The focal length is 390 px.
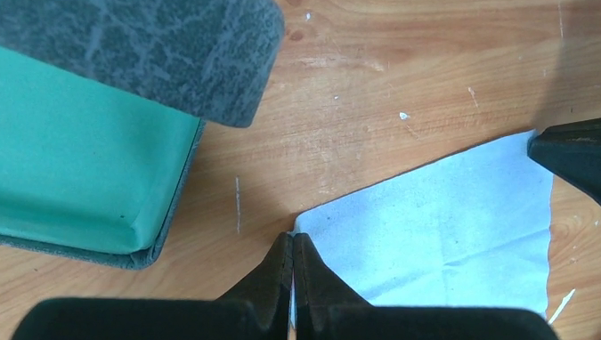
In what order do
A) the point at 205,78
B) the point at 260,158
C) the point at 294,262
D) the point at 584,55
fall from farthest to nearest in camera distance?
the point at 584,55, the point at 260,158, the point at 294,262, the point at 205,78

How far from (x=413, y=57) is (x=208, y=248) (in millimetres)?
103

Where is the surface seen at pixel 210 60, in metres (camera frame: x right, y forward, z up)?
(-0.010, 0.044, 0.012)

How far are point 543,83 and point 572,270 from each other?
11.1 centimetres

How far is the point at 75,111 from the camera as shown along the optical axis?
0.116 meters

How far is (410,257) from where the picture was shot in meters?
0.170

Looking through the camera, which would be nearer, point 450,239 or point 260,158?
point 260,158

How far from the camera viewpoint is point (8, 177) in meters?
0.116

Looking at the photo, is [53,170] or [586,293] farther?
[586,293]

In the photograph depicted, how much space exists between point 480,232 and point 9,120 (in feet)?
0.613

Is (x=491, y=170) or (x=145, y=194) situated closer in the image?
(x=145, y=194)

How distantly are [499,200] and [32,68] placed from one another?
184 mm

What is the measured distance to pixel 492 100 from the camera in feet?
0.512

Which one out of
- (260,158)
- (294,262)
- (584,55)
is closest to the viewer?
(294,262)

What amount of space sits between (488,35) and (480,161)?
0.051 meters

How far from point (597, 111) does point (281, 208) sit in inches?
5.84

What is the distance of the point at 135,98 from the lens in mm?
120

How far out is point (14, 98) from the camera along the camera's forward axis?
111 mm

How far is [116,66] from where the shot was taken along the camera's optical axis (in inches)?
1.64

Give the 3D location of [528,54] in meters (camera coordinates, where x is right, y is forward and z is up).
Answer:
(0.090, 0.154, 0.045)

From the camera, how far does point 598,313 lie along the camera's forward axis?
0.225 meters

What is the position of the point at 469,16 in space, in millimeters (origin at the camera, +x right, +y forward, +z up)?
(61, 142, 56)

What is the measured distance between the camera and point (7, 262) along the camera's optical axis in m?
0.126
